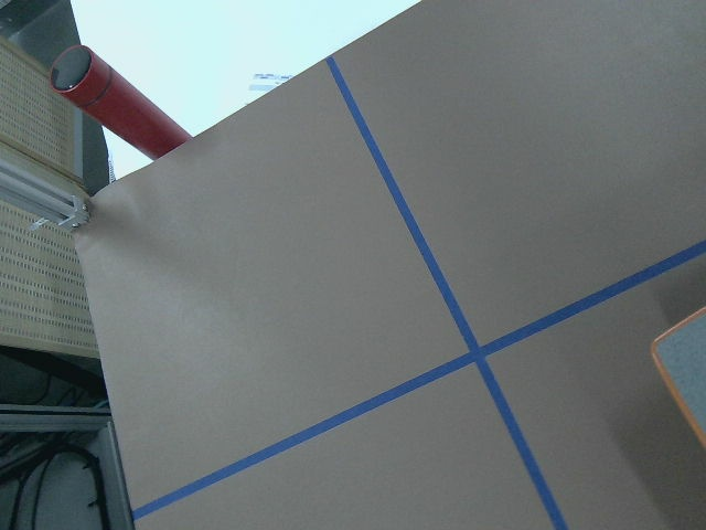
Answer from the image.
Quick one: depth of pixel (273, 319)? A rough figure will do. Approx. 56 centimetres
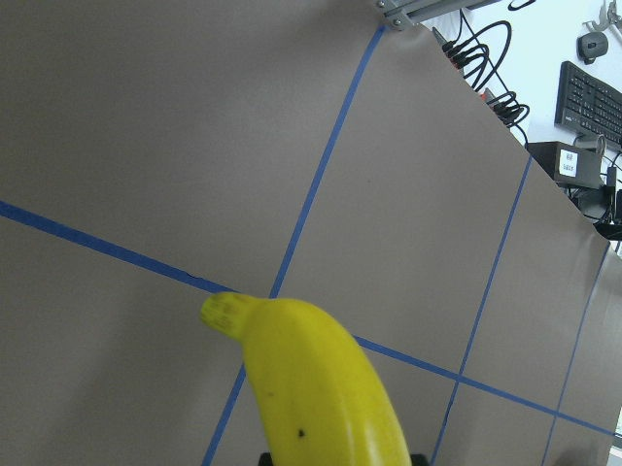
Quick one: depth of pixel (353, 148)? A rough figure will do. Approx. 53 centimetres
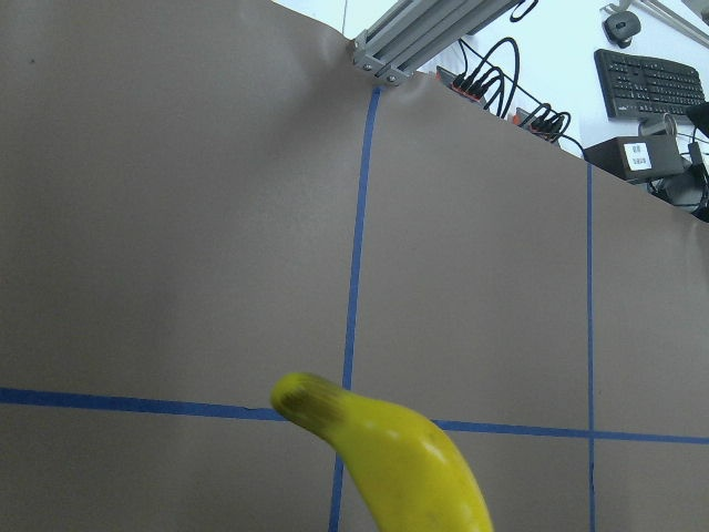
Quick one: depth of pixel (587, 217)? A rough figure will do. Approx. 76 centimetres
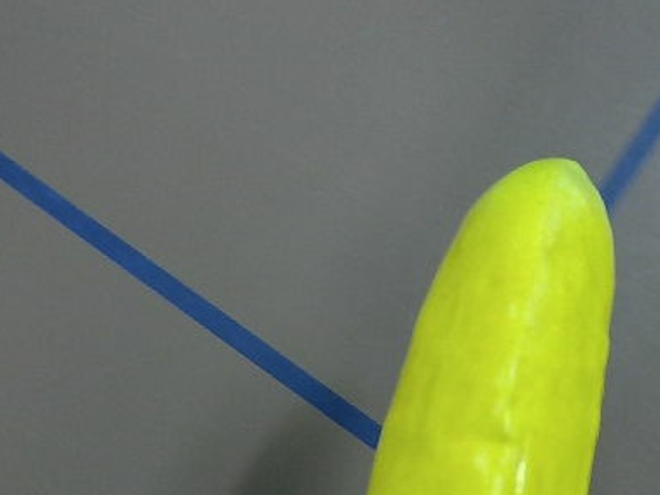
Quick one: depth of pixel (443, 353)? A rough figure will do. Approx. 15 centimetres
